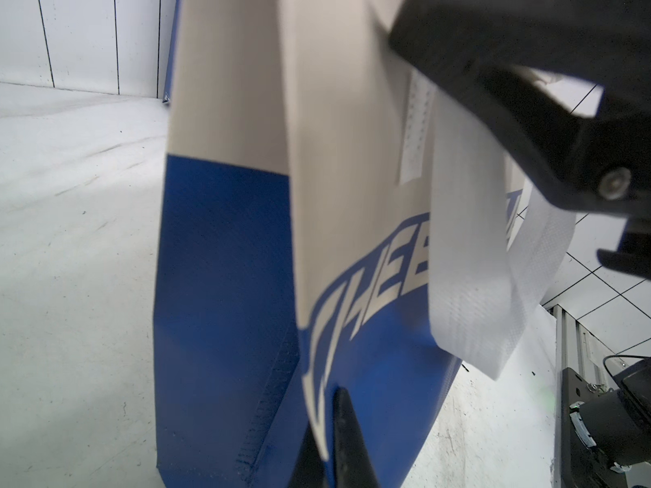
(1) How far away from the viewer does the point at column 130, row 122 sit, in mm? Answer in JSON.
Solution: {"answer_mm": 366}
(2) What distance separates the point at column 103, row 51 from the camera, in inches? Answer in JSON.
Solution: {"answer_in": 15.5}
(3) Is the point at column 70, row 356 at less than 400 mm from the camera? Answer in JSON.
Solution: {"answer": true}
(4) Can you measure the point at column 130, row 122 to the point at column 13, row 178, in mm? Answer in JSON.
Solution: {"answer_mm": 158}
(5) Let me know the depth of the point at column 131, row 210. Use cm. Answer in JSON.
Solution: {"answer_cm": 27.5}
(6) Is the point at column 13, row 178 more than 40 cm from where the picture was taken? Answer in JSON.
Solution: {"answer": false}
